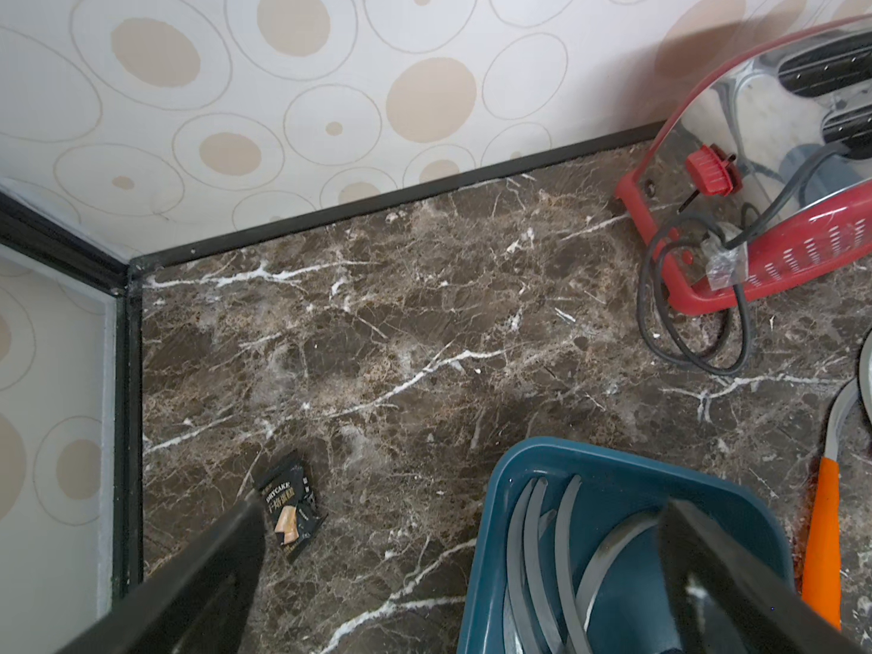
Operator: With columns numbered from the right edge, is the column shift that would bring the small black snack packet at column 285, row 483 to the centre negative or positive?
Robot: negative
Operator: Going to the small black snack packet at column 285, row 483 and then back again, does the gripper move rightward first, in the camera's view?
Robot: no
